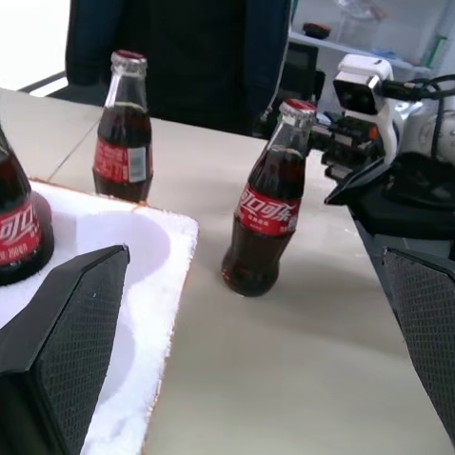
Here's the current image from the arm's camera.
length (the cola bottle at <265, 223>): 183 mm
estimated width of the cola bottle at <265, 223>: 49 mm
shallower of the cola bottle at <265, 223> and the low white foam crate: the low white foam crate
